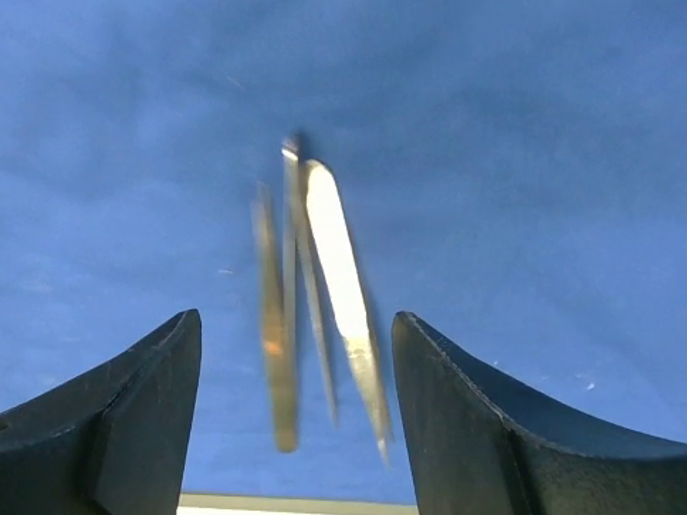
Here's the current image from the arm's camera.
With respect to the gripper, is the fabric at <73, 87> located on the left or on the right?
Left, as far as I can tell.
Moving forward 10 centimetres along where it's aimed, does the hand stay short of the fabric?
nope
how much further does the gripper need to advance to be level with the tweezers at <322, 196>
(Unit: cm)
5.8 centimetres more.
Give the horizontal offset in the image from the fingertips to the tweezers at <322, 196>. (Unit: cm)
It's 0.9 centimetres to the right.
